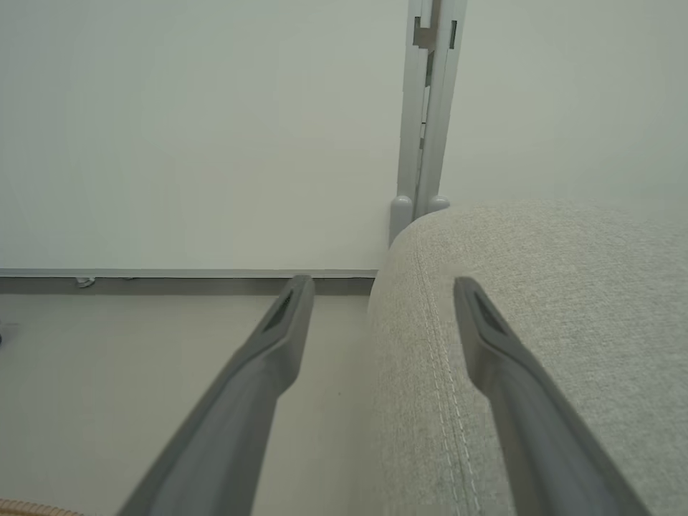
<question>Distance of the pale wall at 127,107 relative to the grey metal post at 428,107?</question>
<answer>0.471 meters.</answer>
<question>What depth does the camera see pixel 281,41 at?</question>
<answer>0.504 meters.</answer>
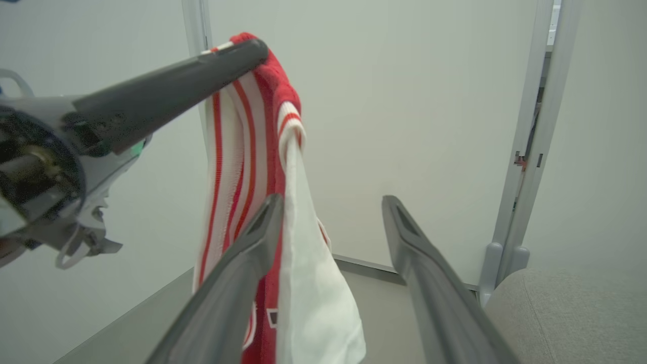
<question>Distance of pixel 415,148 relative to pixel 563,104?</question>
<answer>0.347 meters.</answer>
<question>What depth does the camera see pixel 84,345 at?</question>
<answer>0.662 meters.</answer>
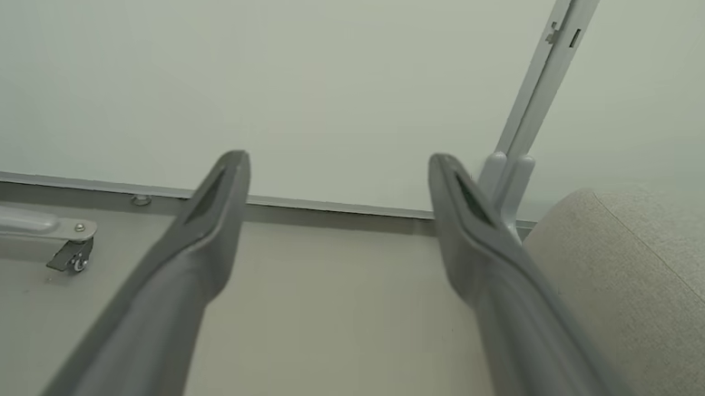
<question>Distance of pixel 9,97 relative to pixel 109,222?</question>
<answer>0.278 meters.</answer>
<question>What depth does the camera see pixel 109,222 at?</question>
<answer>0.824 meters.</answer>
